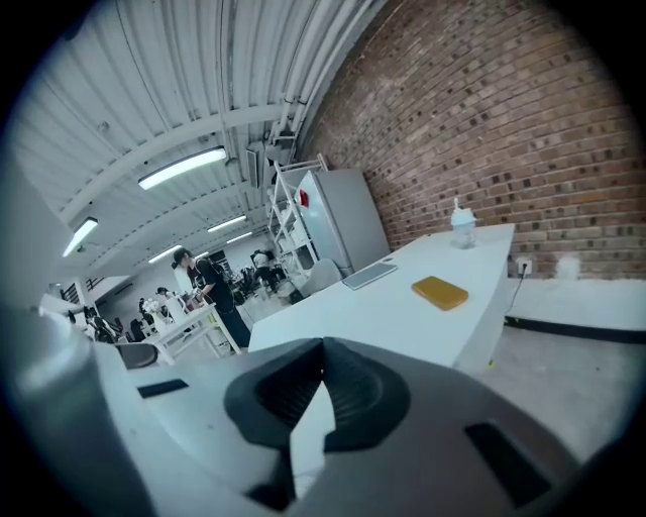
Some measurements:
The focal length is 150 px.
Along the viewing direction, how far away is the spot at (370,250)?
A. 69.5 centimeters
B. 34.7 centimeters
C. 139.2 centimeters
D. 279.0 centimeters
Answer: C.
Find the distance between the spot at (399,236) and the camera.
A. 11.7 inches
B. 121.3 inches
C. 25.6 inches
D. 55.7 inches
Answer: D.
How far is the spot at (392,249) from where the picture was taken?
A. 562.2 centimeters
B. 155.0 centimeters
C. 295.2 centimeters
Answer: B.
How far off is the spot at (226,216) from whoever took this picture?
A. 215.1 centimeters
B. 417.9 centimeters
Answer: B.
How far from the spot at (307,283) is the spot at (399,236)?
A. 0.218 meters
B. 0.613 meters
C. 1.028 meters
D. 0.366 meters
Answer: C.
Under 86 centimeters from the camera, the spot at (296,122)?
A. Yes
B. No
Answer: B.
